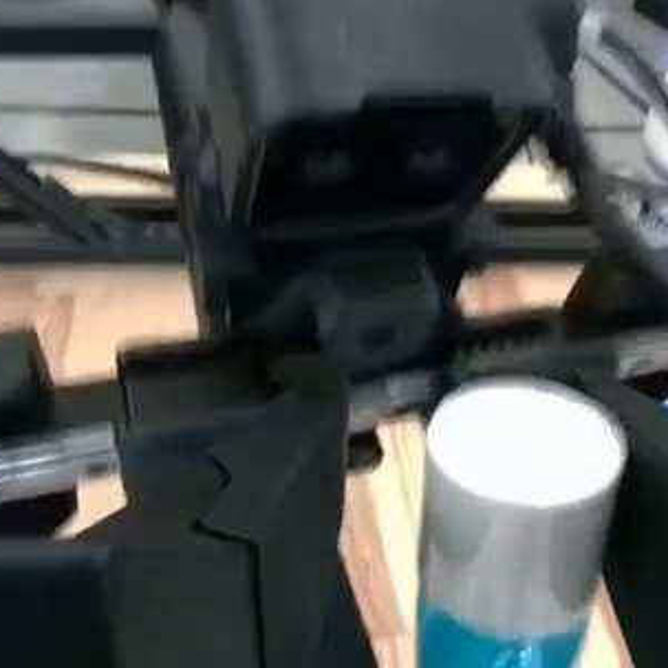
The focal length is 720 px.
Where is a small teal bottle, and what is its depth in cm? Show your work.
Position in the image: (525, 444)
Edges: (423, 519), (604, 530)
Size in pixels = √((604 − 423)² + (530 − 519)²) = 181 px
Actual size ≈ 1.9 cm
Depth = focal length × actual size ÷ size in pixels = 720 × 1.9 ÷ 181 = 7.6 cm
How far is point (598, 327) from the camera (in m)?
0.17
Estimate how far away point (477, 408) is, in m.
0.09
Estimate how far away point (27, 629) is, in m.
0.04
